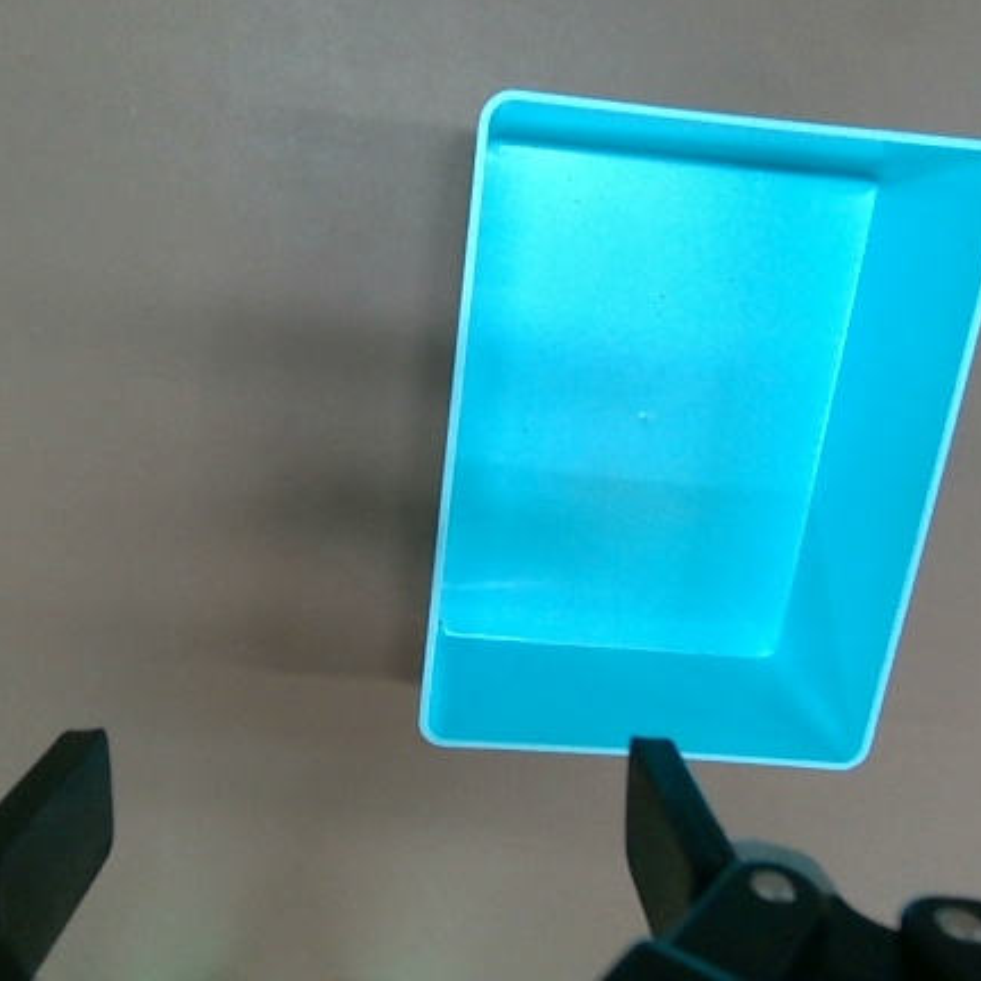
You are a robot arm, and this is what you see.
The forward offset of the blue box at (929,459) from the gripper's fingertips along the gripper's pointing direction is 10.4 inches.
The in-plane displacement between the gripper axis and the blue box at (929,459) amounts to 10.0 inches right and 0.8 inches up.
